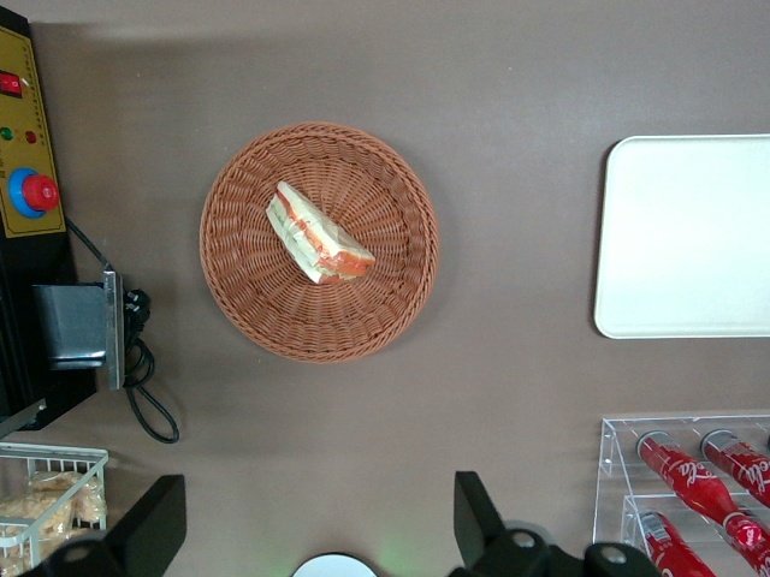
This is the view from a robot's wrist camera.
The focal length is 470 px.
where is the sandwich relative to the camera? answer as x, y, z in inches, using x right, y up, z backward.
(-3.1, 2.6, -20.3)
